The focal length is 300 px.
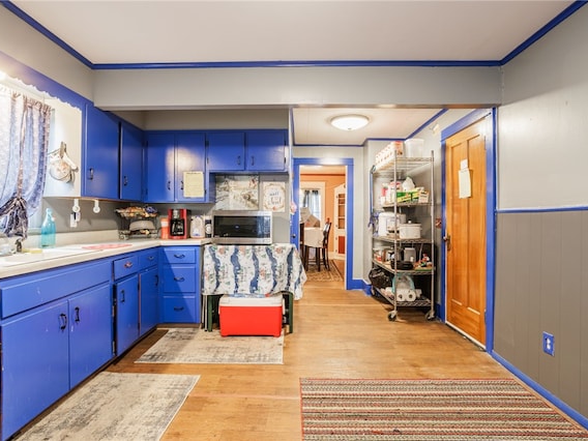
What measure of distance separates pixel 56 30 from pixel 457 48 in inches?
110

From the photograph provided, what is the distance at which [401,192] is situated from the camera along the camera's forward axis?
142 inches

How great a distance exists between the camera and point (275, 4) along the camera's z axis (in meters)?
1.74

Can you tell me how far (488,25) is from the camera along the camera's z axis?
1.95 metres

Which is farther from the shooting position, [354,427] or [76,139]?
[76,139]

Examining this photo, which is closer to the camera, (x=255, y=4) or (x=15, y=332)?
(x=15, y=332)

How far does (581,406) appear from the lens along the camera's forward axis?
1.67 m

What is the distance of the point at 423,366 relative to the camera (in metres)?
2.30

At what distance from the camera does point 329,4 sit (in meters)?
1.75

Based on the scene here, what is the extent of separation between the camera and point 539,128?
1.98m

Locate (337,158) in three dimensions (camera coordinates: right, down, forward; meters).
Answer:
(0.70, -0.99, 4.87)

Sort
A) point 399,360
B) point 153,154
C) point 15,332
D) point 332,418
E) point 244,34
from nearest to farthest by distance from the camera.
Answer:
point 15,332 → point 332,418 → point 244,34 → point 399,360 → point 153,154

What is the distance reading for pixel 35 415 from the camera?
152 cm

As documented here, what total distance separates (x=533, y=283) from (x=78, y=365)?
2940 mm

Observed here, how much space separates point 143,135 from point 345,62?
229 centimetres

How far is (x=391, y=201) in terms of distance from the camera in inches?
145

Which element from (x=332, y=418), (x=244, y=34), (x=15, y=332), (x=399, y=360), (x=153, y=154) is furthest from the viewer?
(x=153, y=154)

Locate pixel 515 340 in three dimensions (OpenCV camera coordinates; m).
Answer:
(1.58, 0.86, 2.19)

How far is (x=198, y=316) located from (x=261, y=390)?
125 centimetres

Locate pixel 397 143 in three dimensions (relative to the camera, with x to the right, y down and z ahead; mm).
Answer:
(1179, -887, 3476)

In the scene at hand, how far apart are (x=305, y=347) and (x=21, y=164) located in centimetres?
248

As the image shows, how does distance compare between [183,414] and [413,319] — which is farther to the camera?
[413,319]

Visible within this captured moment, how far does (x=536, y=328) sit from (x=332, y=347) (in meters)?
1.46
